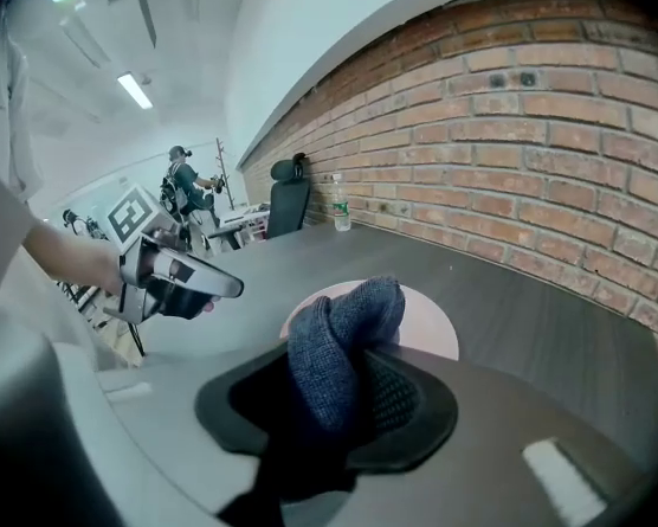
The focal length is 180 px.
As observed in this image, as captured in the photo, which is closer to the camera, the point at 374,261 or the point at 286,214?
the point at 374,261

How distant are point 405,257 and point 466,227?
0.192 metres

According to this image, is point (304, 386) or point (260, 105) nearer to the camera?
point (304, 386)

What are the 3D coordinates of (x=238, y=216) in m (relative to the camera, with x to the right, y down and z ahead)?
(-0.762, -0.390, 1.379)

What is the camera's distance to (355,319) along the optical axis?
0.282 ft

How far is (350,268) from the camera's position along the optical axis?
46.6 cm

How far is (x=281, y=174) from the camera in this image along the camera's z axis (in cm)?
103.3

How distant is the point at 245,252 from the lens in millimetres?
662

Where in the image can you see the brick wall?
(542, 154)

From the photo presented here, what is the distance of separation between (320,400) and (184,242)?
0.861ft

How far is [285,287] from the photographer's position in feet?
1.418

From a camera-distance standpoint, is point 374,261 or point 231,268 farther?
point 231,268

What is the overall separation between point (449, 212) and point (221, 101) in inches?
175.54

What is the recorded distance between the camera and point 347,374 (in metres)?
0.074

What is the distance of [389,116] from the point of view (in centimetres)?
45.7

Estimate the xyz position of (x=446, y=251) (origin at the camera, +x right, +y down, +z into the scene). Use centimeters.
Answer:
(34.2, -3.0, 46.7)

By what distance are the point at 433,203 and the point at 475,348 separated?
41.0 cm

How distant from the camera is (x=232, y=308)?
38.3 cm
